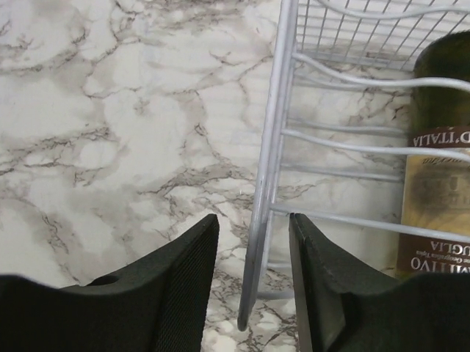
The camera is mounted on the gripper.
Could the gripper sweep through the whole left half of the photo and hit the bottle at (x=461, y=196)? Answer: No
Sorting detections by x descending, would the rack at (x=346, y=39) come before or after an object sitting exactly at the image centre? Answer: Before
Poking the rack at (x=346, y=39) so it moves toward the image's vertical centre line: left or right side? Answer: Right
